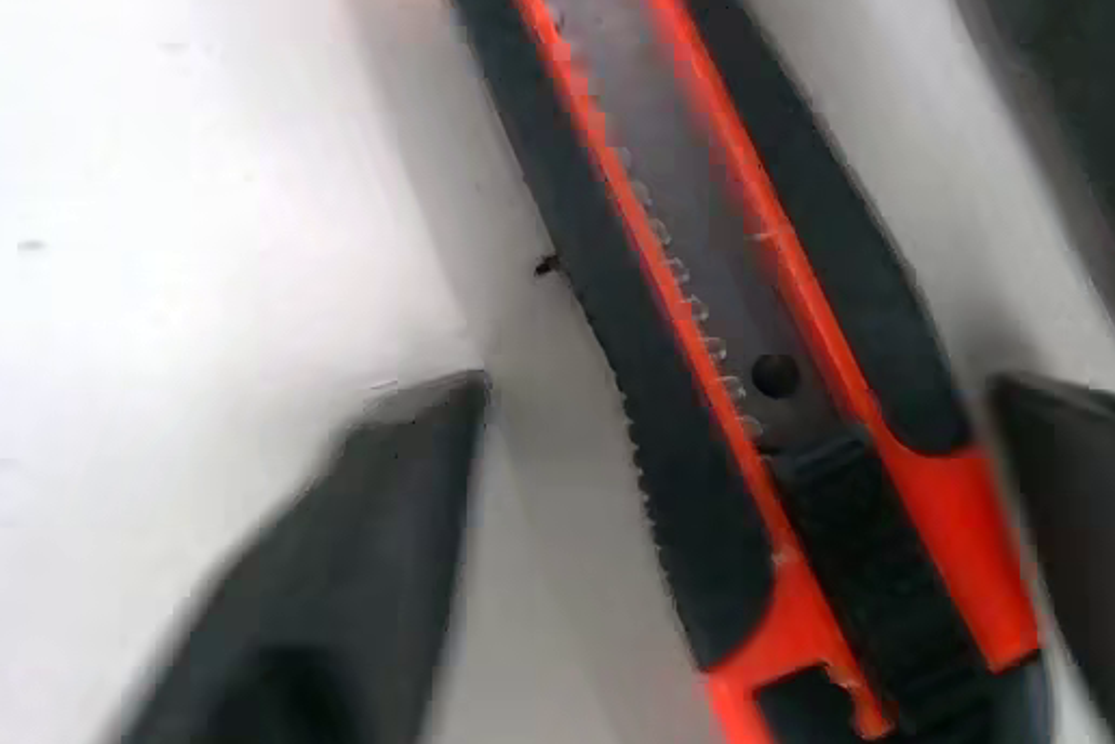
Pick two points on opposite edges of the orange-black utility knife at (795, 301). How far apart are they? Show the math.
Real size: about 3.3 cm
Edge pixels: (613, 371), (900, 262)
Apparent size = sqrt((900 - 613)^2 + (371 - 262)^2) = 307 px
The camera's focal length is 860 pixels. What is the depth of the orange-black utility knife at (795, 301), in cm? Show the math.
Distance from the camera = focal length * real size / apparent size = 860 * 3.3 / 307 = 9.2 cm
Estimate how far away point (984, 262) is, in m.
0.107
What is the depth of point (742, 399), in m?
0.092
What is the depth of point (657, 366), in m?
0.092
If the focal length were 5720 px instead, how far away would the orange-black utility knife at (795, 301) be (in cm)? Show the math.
Distance from the camera = focal length * real size / apparent size = 5720 * 3.3 / 307 = 61.5 cm
